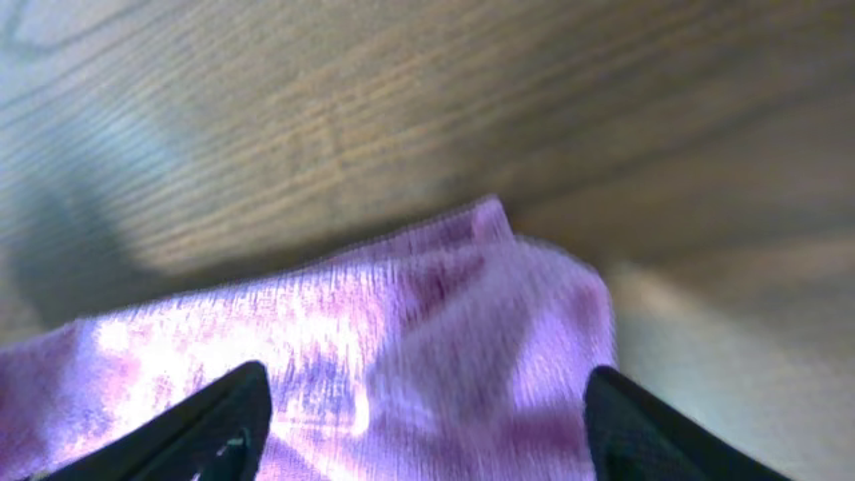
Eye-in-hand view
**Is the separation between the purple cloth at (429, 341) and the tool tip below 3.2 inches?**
Yes.

